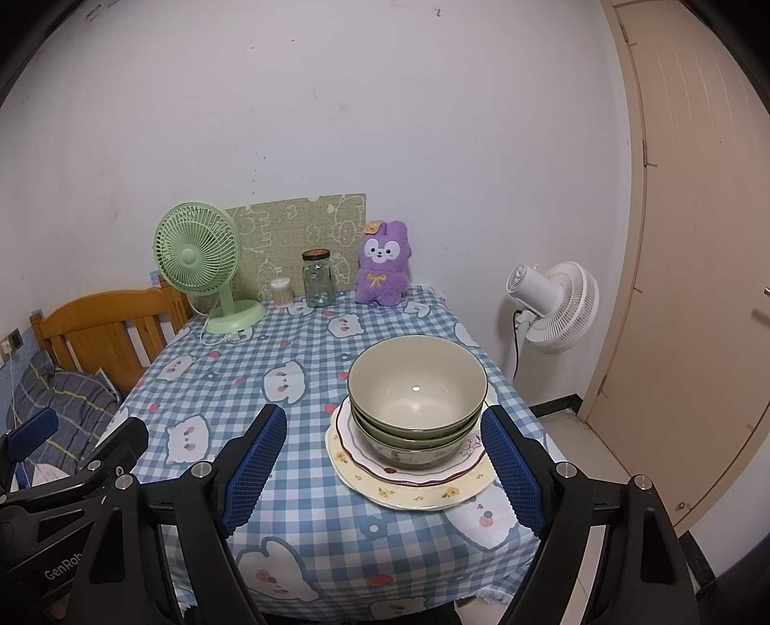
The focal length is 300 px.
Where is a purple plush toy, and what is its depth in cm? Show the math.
Position in the image: (383, 255)
Edge pixels: (359, 260), (406, 264)
Size in the image = √((406 - 359)² + (264 - 260)²) = 47 px
Real size ≈ 12.0 cm
Distance = focal length × real size / size in the image = 300 × 12.0 / 47 = 76.6 cm
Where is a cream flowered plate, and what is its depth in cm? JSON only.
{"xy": [391, 495], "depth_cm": 24.8}
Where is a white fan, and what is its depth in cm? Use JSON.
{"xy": [559, 300], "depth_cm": 73.3}
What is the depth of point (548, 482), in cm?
6.9
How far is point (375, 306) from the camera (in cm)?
74.6
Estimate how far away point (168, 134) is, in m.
0.531
